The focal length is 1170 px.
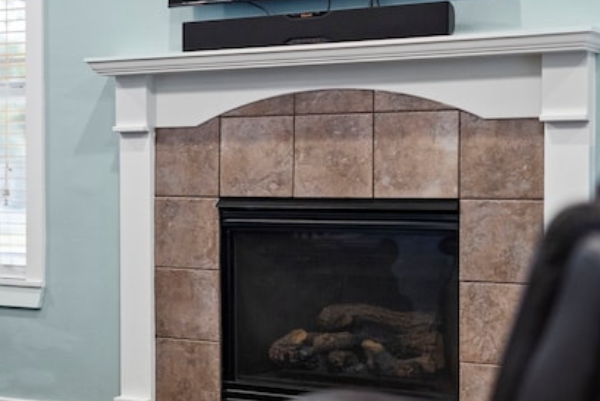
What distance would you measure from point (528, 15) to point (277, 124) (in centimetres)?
92

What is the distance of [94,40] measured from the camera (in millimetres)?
4474

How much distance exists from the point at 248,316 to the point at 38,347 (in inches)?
38.5

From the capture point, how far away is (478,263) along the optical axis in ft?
12.1

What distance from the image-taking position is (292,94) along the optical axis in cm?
401

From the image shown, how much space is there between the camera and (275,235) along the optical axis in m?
4.10

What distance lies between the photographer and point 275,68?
401 cm

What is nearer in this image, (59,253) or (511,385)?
(511,385)

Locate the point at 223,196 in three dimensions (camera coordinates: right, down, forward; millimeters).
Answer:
(-272, -16, 4164)

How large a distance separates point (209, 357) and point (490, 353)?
1.08m

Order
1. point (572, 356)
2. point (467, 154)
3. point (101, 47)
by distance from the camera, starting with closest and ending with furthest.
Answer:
point (572, 356) → point (467, 154) → point (101, 47)

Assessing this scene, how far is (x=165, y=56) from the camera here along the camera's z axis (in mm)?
4104

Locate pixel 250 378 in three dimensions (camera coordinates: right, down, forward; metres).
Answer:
(-0.18, 0.64, 4.17)

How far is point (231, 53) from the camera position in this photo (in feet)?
13.1

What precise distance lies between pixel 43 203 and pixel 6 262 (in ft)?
1.08

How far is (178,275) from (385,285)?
0.81m

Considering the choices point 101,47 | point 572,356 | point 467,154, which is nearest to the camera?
point 572,356

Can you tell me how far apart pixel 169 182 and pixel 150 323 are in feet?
1.73

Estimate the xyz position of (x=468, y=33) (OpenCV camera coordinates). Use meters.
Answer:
(0.54, -0.53, 3.76)

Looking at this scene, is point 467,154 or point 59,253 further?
point 59,253

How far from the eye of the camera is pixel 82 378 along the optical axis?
4.50 meters

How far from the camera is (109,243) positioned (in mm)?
4440
